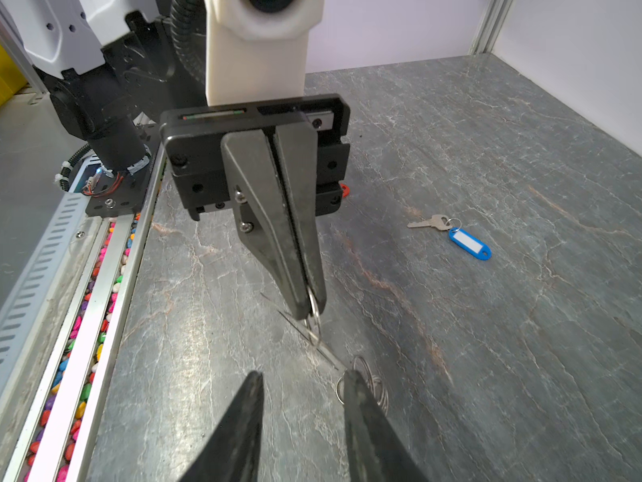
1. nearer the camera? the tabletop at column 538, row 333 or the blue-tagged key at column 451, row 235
tabletop
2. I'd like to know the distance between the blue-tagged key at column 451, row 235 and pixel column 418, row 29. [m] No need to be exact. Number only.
0.55
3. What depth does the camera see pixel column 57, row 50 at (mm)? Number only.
244
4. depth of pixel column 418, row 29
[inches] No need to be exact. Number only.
25
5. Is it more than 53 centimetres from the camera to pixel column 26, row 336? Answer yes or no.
no
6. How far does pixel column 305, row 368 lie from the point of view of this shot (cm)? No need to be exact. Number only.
25
